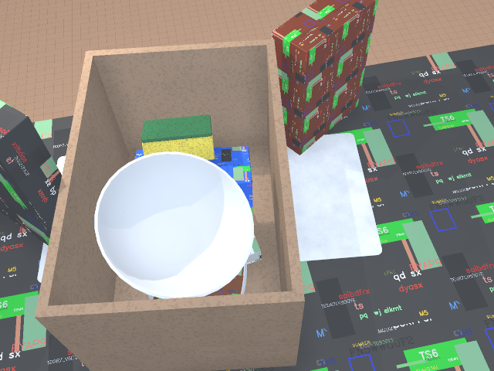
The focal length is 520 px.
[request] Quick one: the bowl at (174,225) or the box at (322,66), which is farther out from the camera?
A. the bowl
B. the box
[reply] B
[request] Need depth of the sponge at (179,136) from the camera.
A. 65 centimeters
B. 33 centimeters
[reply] A
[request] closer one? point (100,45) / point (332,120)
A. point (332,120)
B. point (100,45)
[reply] A
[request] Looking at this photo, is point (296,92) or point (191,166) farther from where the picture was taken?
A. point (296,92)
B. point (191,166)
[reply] A
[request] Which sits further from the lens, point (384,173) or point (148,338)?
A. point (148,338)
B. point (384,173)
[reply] B
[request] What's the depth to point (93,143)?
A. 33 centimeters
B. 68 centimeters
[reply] B
